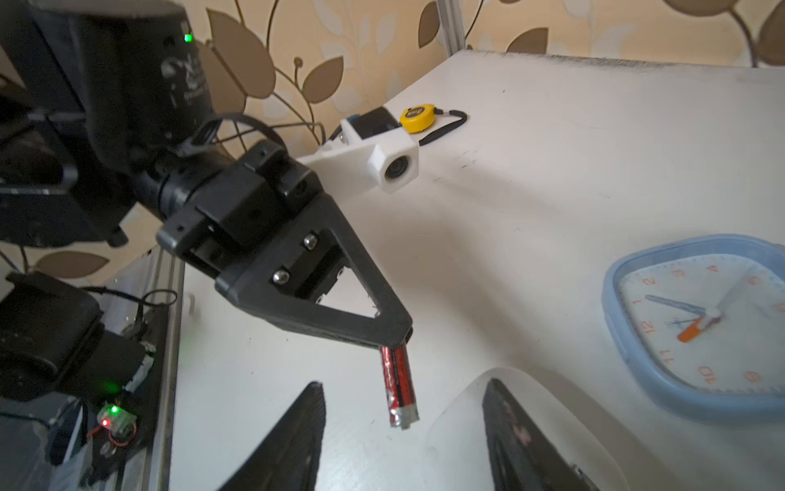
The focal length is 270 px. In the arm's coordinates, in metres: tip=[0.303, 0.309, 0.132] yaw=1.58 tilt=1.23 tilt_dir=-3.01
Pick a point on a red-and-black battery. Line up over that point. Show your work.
Red-and-black battery: at (399, 385)
Going straight down, the gripper lands at: (450, 443)
Error right in the picture ≈ -0.011 m
Error up in the picture ≈ 0.014 m
Picture right, in the arm's axes = (cos(yaw), sin(yaw)) = (cos(1.58), sin(1.58)) = (-0.009, 1.000)
Picture up, in the arm's axes = (-sin(yaw), cos(yaw)) = (-1.000, -0.009)
Move = error right × picture right + error up × picture up = -0.011 × (-0.009, 1.000) + 0.014 × (-1.000, -0.009) = (-0.014, -0.011) m
New position = tip + move = (0.303, 0.309) + (-0.014, -0.011) = (0.289, 0.298) m
Distance to move = √((-0.014)² + (-0.011)²) = 0.018 m
Lined up already (within 0.02 m)? 0.018 < 0.02, so yes
